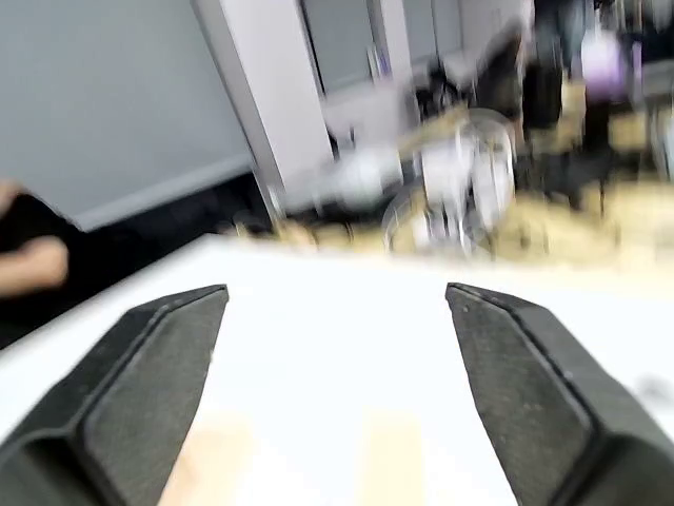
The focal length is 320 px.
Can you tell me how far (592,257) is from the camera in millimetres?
355

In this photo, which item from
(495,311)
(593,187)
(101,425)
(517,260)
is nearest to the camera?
(101,425)

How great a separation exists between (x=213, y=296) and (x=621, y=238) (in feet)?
1.518

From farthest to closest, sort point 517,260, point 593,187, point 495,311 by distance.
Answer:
point 593,187, point 517,260, point 495,311

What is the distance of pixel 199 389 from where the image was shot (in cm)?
8.2

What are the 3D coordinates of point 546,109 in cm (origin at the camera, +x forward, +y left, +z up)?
(81.6, -53.4, 41.5)

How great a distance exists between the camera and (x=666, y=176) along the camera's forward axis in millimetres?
443

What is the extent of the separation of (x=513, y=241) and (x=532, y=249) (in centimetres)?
2.3

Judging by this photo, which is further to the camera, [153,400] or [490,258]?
[490,258]

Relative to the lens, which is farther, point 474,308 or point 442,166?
point 442,166

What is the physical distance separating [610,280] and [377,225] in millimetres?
332

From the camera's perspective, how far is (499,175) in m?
0.439

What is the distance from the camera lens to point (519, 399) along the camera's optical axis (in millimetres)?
63

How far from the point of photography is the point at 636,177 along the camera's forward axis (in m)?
0.490

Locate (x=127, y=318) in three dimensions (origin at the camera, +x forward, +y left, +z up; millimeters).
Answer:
(69, 45, -10)

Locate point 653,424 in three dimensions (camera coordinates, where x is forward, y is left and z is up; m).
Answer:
(0.045, -0.046, -0.022)

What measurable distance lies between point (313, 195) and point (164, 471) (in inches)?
23.05

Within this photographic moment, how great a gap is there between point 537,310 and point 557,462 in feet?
0.095

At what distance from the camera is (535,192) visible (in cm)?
50.2

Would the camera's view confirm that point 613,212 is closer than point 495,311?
No

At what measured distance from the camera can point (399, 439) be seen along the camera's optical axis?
226 millimetres

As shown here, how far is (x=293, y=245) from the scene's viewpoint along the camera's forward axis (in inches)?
23.56

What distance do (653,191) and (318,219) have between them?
1.704 ft
